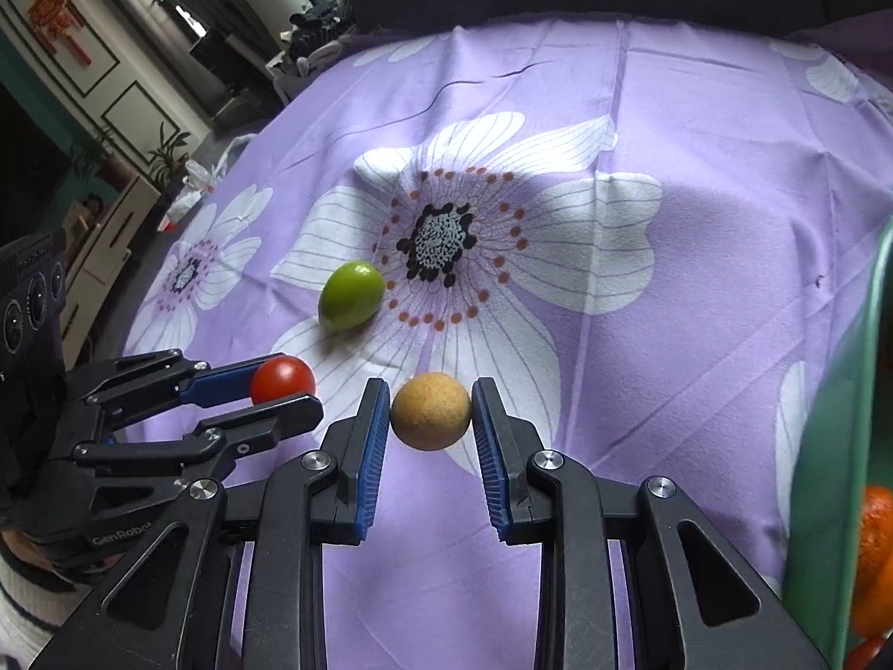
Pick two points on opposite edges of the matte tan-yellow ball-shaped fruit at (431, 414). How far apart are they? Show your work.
True size ≈ 2.4 cm
Opposite edges: (431, 372), (431, 450)
Size in the image = 450 - 372 = 78 px
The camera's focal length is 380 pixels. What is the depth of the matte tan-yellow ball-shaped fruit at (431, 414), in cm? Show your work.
Depth = focal length · true size / size in the image = 380 · 2.4 / 78 = 11.7 cm
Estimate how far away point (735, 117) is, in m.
0.183
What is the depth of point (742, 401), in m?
0.093
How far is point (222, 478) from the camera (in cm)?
10.5
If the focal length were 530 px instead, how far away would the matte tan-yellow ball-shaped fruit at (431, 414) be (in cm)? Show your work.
Depth = focal length · true size / size in the image = 530 · 2.4 / 78 = 16.3 cm
